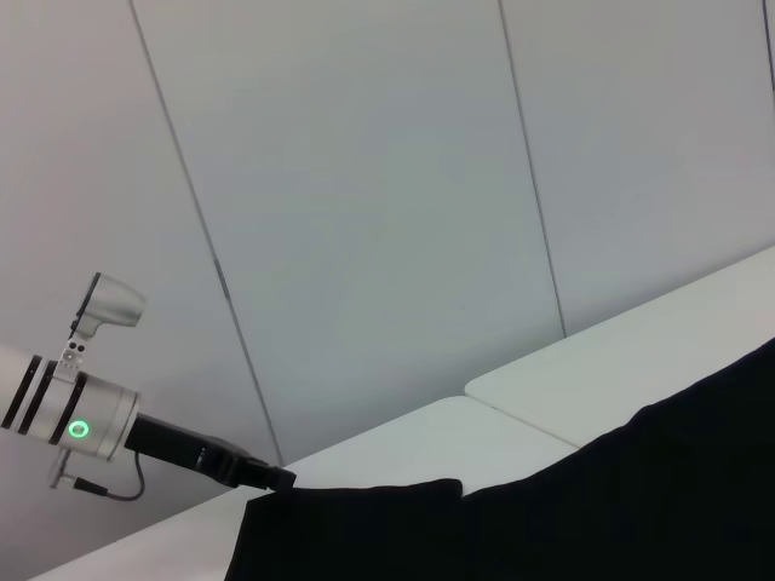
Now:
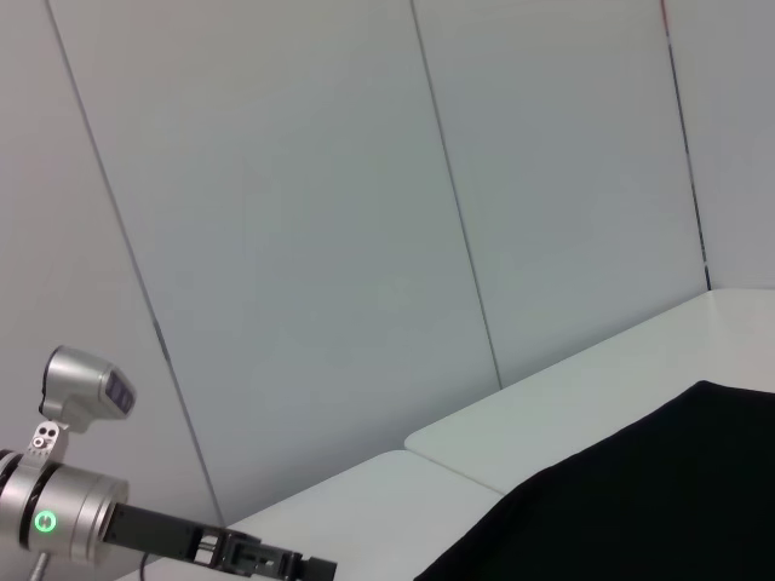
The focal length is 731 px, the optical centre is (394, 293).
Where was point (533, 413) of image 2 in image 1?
[600, 364]
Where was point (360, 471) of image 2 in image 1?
[418, 416]
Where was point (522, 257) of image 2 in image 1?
[593, 201]
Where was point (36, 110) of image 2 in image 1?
[97, 37]
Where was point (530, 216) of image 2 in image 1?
[604, 157]
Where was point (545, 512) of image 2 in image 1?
[615, 465]
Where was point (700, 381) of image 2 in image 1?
out of view
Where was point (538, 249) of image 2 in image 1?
[610, 194]
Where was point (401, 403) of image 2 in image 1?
[461, 350]
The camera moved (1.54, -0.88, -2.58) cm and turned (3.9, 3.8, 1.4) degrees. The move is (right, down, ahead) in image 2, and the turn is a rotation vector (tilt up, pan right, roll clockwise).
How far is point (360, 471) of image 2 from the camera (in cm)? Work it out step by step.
In image 1: (418, 416)
Lens distortion: small
Corrected for the turn = (418, 416) rotated by (-3.9, -3.8, -1.4) degrees = (373, 468)
Disparity in x = 373 − 360 = 13 px
Pixels from centre = 373 − 394 = -21 px
Depth = (focal length × move right − pixels from centre × move ahead) / disparity = (731 × 1.54 − (-21) × (-2.58)) / 13 = (1125.74 − 54.18) / 13 = 1071.56 / 13 = 82.4 cm
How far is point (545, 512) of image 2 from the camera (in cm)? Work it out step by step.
In image 1: (615, 465)
Lens distortion: small
Corrected for the turn = (615, 465) rotated by (-3.9, -3.8, -1.4) degrees = (571, 510)
Disparity in x = 571 − 545 = 26 px
Pixels from centre = 571 − 394 = 177 px
Depth = (focal length × move right − pixels from centre × move ahead) / disparity = (731 × 1.54 − 177 × (-2.58)) / 26 = (1125.74 − (-456.66)) / 26 = 1582.4 / 26 = 60.9 cm
